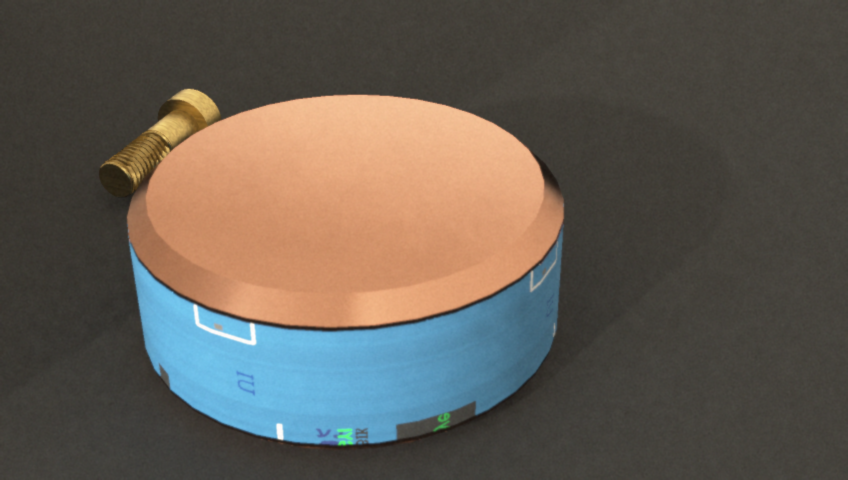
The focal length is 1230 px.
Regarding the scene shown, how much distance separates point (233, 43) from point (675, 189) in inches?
6.03

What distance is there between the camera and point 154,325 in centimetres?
22.9

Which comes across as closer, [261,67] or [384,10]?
[261,67]

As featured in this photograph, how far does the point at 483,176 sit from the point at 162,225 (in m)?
0.06

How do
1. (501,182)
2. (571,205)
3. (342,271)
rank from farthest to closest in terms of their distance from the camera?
1. (571,205)
2. (501,182)
3. (342,271)

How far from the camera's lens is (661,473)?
22.0 centimetres

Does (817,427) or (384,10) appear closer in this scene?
(817,427)

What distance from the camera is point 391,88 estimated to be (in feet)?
1.17

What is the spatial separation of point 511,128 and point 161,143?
0.09 meters

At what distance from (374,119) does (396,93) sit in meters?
0.09

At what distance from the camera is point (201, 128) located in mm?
317

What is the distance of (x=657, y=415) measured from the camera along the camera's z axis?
233mm

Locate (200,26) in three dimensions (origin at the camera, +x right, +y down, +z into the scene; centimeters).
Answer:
(-7.2, -6.9, 39.6)

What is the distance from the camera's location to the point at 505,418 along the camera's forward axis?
0.764ft

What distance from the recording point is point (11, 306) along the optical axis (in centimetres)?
26.5

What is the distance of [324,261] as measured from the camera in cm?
21.5

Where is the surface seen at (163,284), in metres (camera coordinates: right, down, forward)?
(-0.046, 0.008, 0.218)

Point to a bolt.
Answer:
[158,141]
